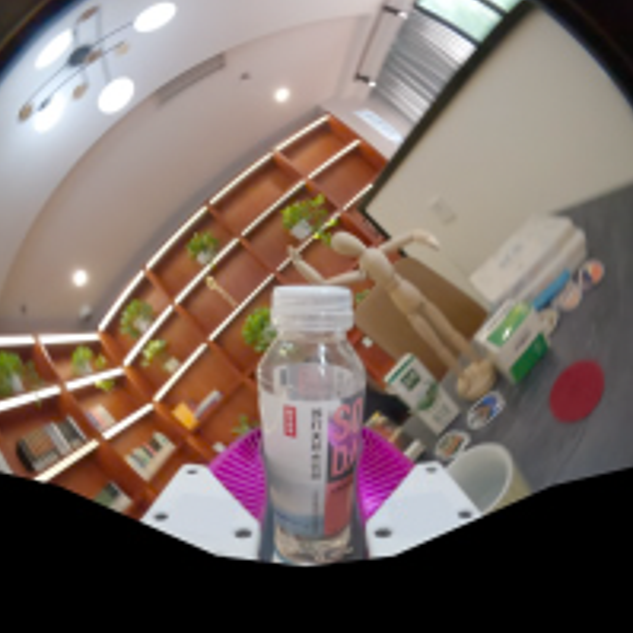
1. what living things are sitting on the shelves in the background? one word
plants
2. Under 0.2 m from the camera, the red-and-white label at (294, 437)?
yes
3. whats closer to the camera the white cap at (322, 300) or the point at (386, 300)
white cap at (322, 300)
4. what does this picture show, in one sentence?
a wide, tilted wrist-camera view of a clear bottle up close, with a cluttered grey table and tall wooden shelving behind it.
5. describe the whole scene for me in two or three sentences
a clear plastic bottle with a white cap is right in front of the camera, by the gripper's white and purple parts. to the right there's a grey table with a wooden mannequin, some boxes, a cup and a flat red disc. behind it all are lit wooden shelves holding plants and books, under a white ceiling with lights.
